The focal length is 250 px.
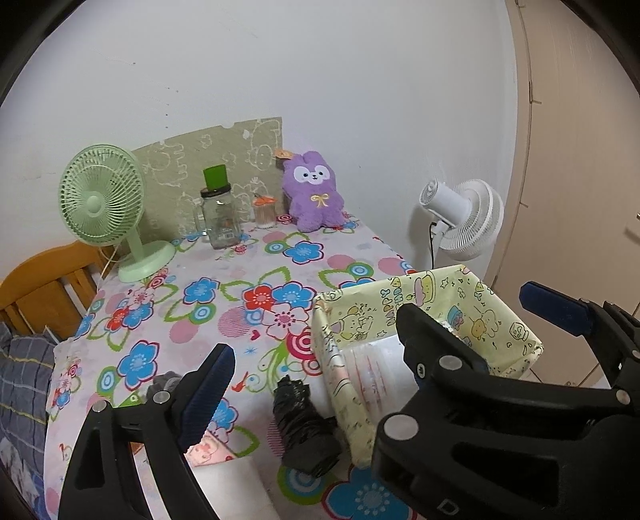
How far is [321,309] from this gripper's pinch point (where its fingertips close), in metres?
0.09

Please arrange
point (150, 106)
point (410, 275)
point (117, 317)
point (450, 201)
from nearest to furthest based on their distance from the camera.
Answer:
1. point (410, 275)
2. point (117, 317)
3. point (150, 106)
4. point (450, 201)

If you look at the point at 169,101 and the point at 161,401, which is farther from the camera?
the point at 169,101

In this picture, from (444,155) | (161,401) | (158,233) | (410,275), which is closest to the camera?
(161,401)

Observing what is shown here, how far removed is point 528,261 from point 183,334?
4.356 ft

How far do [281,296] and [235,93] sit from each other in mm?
528

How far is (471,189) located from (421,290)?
0.63 m

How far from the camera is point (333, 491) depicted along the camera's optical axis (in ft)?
0.54

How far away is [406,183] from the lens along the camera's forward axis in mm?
772

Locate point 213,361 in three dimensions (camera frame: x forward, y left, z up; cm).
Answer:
(9.7, 4.8, -3.6)

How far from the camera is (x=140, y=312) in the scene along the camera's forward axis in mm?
369

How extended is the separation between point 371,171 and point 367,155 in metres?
0.05

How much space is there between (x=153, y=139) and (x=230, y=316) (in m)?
0.52

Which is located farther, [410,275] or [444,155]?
[444,155]

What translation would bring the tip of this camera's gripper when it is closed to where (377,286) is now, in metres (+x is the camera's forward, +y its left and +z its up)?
(0.121, -0.057, 0.028)

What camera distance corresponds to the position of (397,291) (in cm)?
26.3

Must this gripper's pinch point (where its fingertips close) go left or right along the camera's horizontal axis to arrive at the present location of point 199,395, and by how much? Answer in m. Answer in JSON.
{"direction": "left", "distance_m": 0.047}

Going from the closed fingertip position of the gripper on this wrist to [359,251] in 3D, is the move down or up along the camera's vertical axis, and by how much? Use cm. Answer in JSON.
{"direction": "up", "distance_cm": 9.5}

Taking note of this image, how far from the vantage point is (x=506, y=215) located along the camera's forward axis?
3.118ft

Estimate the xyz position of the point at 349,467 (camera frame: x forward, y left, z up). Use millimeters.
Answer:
(186, -26, -180)

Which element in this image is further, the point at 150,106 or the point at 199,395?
the point at 150,106

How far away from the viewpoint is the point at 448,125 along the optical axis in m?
0.68

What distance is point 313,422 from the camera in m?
0.20

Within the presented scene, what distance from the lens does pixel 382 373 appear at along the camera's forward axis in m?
0.25

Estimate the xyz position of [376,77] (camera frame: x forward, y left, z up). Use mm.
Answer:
(532, -159, 598)

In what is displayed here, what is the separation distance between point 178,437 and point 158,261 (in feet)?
1.83

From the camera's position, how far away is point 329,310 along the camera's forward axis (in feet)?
0.80
